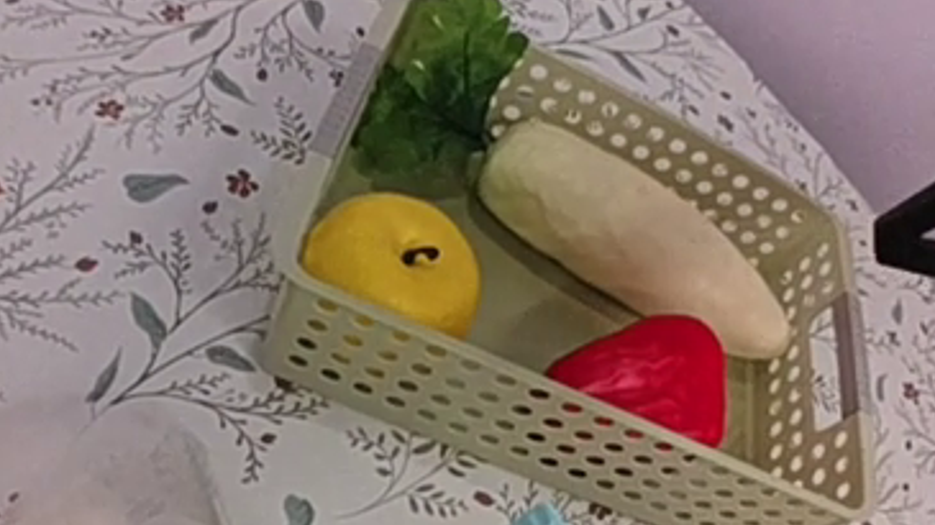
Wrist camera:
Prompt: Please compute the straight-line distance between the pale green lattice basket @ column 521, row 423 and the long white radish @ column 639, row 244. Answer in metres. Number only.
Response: 0.133

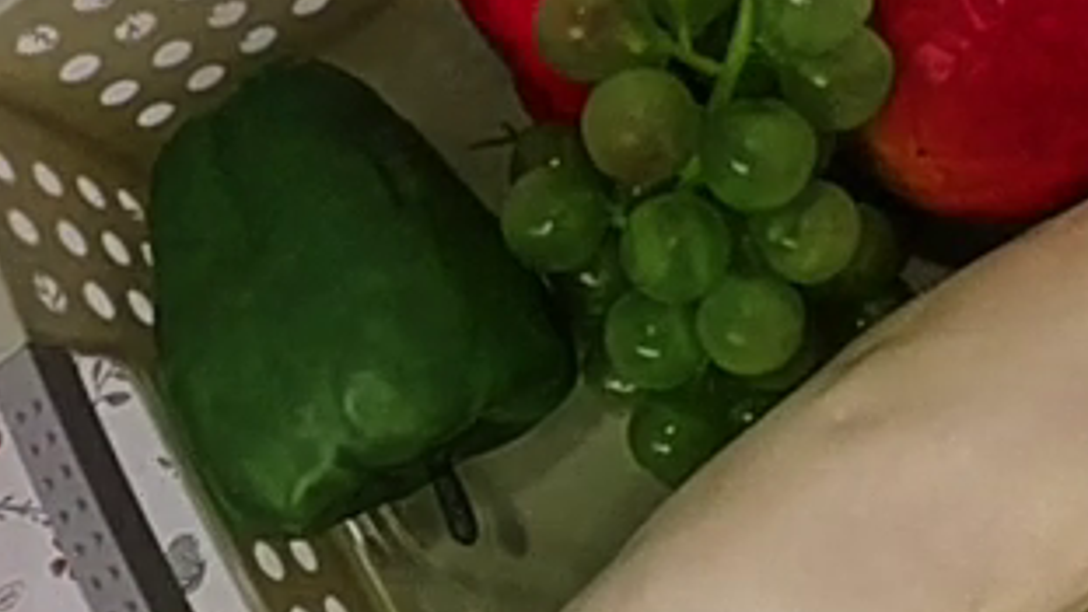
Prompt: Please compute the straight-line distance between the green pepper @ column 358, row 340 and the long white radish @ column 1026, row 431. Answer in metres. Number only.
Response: 0.108

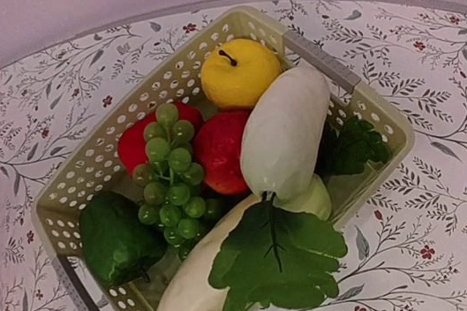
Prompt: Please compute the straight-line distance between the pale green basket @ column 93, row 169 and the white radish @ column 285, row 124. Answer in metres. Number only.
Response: 0.200

